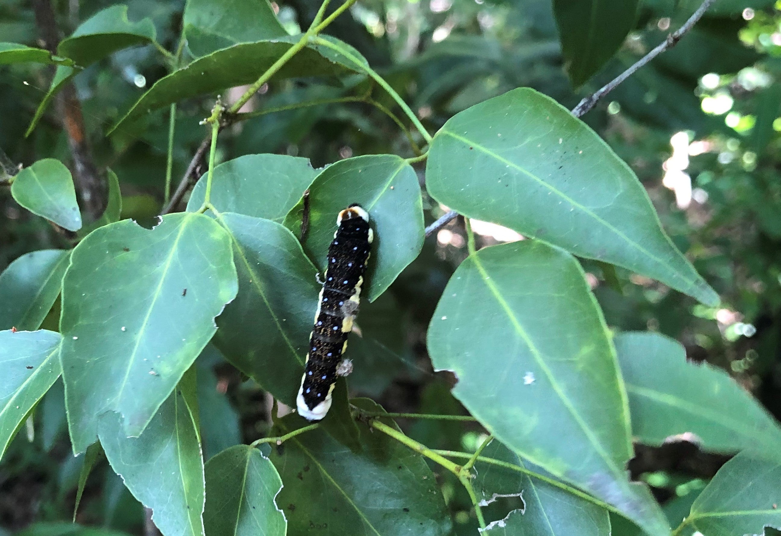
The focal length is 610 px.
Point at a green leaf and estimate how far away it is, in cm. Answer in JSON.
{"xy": [554, 186], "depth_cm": 10.5}
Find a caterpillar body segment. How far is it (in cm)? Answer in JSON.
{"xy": [335, 312], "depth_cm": 13.1}
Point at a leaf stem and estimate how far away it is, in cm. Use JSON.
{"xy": [380, 83], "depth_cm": 12.5}
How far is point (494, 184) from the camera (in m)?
0.108
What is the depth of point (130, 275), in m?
0.110
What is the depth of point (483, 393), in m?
0.097
